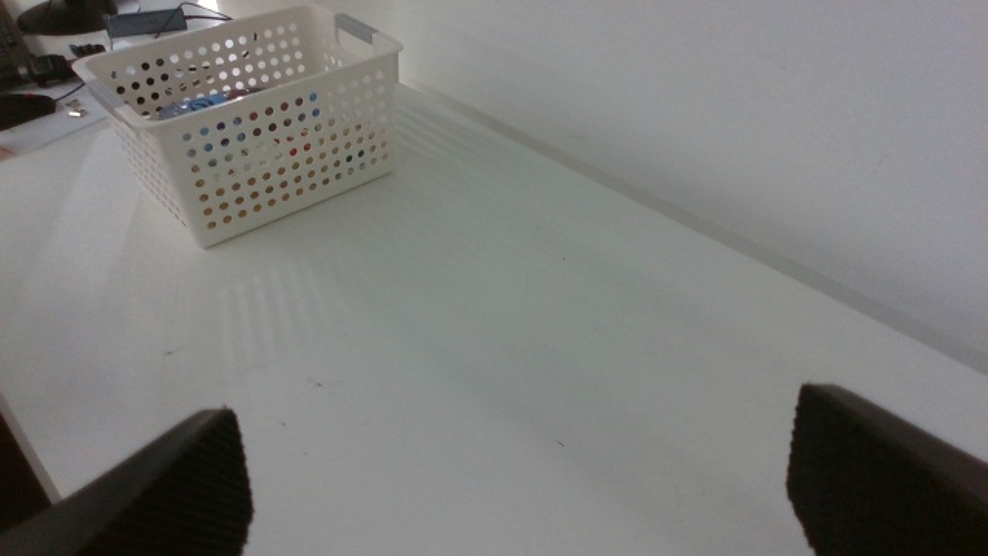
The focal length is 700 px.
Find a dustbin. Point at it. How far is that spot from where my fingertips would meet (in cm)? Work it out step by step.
Where the fingertips would meet: at (531, 463), depth ≈ 11.9 cm
Dustbin: at (264, 147), depth ≈ 65.4 cm
Ahead = object depth − fingertip depth = 65.4 − 11.9 = 53.5 cm
Right of the fingertips ≈ -22.0 cm
Down from the fingertips ≈ -15.3 cm
Total distance = √(ahead² + right² + down²) = √(53.5² + (-22.0)² + (-15.3)²) = 59.8 cm
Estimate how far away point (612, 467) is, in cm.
50.8
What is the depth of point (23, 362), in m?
0.566
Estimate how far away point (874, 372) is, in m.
0.592
